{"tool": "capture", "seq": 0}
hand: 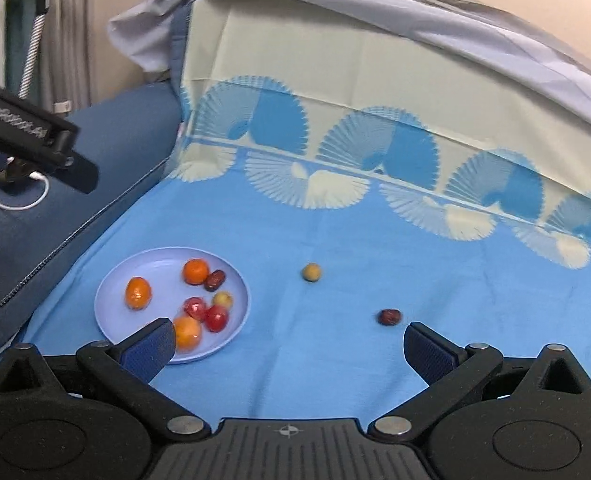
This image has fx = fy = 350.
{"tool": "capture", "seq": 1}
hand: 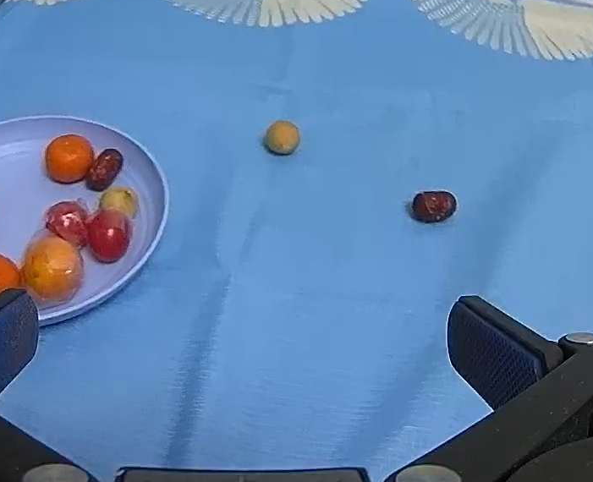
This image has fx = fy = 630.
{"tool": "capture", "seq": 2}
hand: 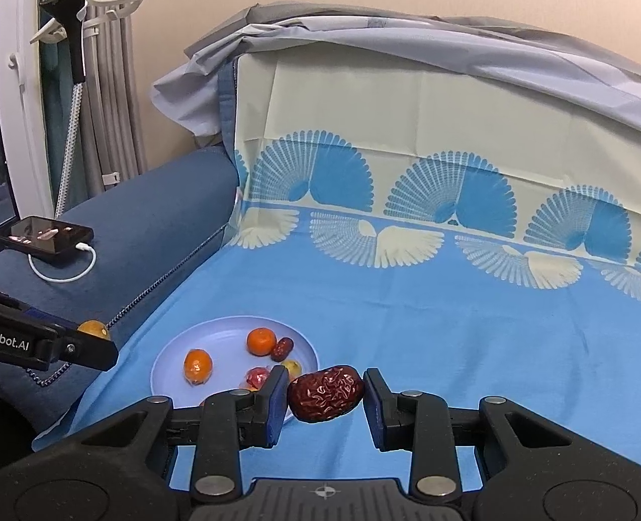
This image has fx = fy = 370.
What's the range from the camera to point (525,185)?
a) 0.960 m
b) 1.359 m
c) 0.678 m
c
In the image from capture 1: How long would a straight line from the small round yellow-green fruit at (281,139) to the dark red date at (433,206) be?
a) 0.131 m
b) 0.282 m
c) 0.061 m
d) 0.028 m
a
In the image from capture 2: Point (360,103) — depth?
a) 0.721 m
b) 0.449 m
a
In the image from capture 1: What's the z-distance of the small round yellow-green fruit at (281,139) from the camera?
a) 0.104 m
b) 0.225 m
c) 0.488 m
c
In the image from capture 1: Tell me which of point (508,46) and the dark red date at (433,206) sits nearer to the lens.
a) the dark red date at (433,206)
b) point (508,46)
a
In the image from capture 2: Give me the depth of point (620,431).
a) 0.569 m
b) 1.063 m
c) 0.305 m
c
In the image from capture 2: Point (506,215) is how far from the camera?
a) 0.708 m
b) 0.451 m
a
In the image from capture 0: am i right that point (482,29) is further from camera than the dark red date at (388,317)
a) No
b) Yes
b
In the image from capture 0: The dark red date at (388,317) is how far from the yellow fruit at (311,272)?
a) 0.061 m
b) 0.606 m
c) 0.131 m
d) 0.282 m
c
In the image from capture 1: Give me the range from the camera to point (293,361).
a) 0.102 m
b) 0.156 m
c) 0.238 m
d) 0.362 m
d
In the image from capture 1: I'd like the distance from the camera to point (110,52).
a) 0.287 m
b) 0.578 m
b
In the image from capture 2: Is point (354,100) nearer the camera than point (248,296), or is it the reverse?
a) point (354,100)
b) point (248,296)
b
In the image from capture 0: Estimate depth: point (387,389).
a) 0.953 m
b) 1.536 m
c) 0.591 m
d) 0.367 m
d
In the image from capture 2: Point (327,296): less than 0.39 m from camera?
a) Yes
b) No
b
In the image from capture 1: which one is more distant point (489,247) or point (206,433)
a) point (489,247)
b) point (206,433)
a
